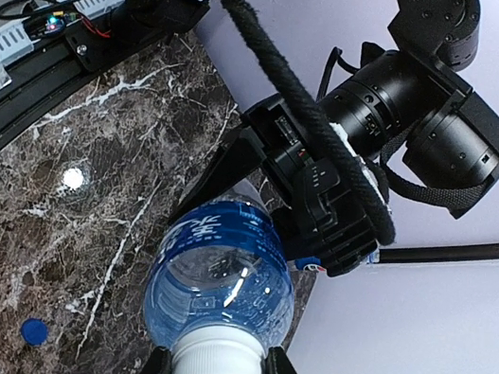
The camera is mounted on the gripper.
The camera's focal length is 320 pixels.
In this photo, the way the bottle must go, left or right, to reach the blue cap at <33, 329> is left.
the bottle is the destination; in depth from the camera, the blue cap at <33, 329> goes closer
